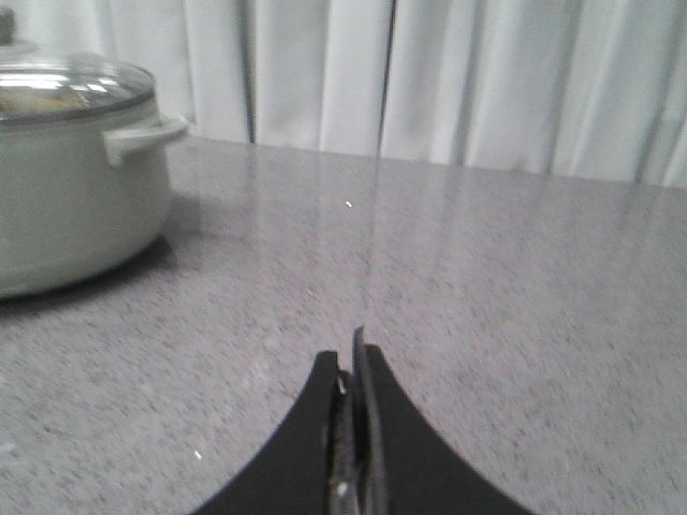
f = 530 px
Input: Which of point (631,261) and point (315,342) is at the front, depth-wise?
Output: point (315,342)
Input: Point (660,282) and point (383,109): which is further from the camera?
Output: point (383,109)
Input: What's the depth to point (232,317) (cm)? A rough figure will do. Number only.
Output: 39
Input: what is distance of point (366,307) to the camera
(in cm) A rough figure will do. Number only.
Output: 41
